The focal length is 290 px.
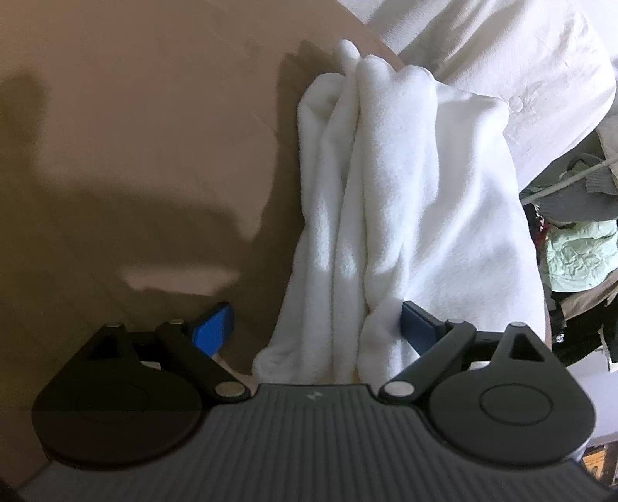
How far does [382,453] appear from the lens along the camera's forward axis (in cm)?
4.6

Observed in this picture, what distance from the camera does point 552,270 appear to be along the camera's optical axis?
674 millimetres

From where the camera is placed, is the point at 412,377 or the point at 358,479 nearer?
the point at 358,479

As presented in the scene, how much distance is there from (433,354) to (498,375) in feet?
0.075

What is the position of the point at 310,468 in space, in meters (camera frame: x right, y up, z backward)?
(-0.001, -0.040, -0.043)

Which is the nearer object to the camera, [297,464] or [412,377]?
[297,464]

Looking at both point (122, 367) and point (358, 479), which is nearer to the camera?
point (358, 479)

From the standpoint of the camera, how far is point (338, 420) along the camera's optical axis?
0.182ft

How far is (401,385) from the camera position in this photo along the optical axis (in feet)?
0.220

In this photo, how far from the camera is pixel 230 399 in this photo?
62mm

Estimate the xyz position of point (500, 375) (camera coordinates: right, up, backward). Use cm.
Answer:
(5.0, -3.2, -6.1)

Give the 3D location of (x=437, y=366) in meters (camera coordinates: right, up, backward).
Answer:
(0.035, -0.032, -0.074)

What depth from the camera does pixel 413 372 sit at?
7.2 centimetres

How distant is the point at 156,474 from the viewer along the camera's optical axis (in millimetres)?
37

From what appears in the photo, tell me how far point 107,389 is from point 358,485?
0.208ft

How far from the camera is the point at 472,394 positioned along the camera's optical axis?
0.057 m

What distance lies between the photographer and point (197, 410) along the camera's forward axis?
0.180ft

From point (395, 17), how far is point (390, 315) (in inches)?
25.37

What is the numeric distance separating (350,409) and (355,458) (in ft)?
0.047

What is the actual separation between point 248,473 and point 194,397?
1.00 inches
